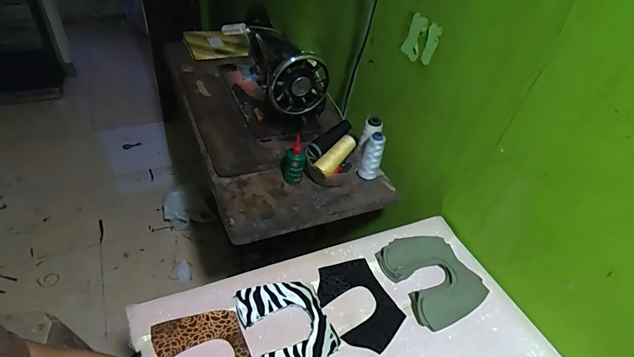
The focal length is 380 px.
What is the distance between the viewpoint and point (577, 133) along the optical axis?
1.754 ft

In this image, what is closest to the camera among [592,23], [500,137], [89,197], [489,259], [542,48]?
[592,23]

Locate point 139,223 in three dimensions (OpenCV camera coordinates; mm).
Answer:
(-749, 192, 1547)

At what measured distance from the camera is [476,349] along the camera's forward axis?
603mm

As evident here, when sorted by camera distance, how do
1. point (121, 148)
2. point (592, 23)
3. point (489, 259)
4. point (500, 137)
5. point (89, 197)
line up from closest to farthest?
point (592, 23) → point (500, 137) → point (489, 259) → point (89, 197) → point (121, 148)

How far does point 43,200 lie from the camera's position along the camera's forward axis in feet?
5.038

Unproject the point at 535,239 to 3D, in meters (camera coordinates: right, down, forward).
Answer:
(0.348, 0.098, 0.624)

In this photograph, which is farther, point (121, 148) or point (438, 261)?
point (121, 148)

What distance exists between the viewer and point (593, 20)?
1.587 ft

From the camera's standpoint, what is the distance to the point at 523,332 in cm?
64.1

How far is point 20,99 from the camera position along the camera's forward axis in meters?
1.996

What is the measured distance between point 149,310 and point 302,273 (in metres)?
0.255

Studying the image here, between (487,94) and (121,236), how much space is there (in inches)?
56.23

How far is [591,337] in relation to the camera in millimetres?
569

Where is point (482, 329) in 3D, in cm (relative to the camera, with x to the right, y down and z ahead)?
(26.9, 24.8, 62.9)

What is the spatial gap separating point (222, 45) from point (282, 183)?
63.2 cm

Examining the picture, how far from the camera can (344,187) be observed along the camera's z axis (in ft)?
2.775

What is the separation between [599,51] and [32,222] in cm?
180.6

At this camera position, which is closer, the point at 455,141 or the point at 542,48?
the point at 542,48

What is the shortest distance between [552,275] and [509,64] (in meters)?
0.332

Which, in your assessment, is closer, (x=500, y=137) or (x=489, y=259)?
(x=500, y=137)

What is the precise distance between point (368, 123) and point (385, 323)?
16.40 inches

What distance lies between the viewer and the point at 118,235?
1.494 metres
